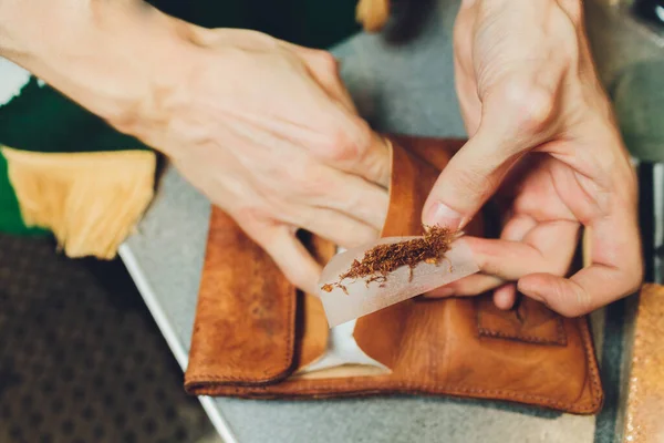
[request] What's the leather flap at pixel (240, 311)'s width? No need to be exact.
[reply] 4 cm
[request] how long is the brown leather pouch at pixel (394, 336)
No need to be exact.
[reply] 18 cm
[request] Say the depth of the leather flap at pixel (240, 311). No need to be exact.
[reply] 37 cm
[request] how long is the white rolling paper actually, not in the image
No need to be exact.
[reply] 7 cm
